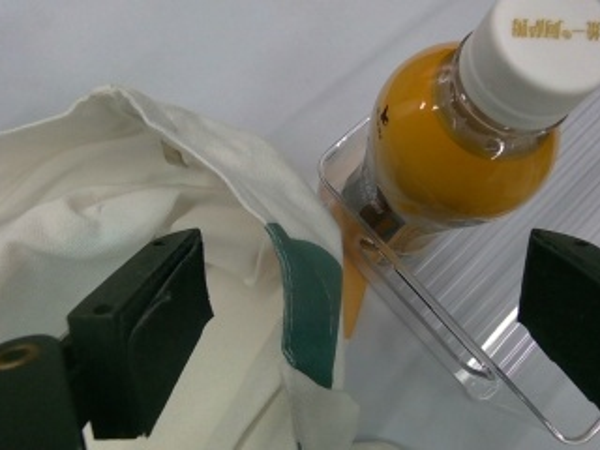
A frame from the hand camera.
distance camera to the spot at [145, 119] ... 13.2 cm
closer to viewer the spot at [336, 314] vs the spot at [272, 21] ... The spot at [336, 314]
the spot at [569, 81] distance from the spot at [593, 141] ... 23.8 cm
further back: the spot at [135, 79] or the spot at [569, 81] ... The spot at [135, 79]
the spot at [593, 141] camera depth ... 26.7 cm
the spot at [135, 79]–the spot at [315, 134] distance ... 11.9 cm
